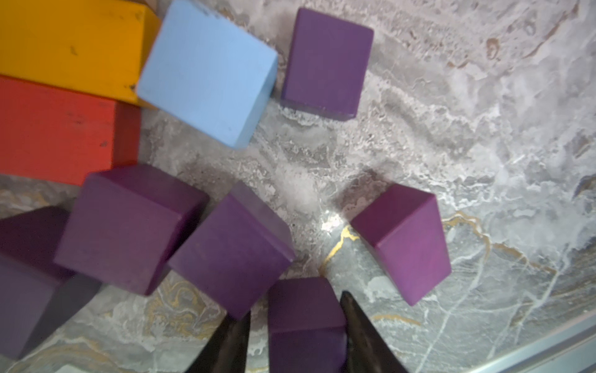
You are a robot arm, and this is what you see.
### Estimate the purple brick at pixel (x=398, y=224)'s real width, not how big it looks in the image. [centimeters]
Roughly 3.0 cm.

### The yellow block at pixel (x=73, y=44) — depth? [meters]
Roughly 0.066 m.

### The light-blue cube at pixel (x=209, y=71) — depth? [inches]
Roughly 2.3 in.

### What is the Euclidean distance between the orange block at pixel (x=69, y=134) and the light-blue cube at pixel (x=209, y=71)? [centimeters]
Roughly 5.4 cm.

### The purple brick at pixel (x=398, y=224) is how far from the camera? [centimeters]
Roughly 7.8 cm.

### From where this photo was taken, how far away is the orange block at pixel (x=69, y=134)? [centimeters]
Roughly 7.0 cm.

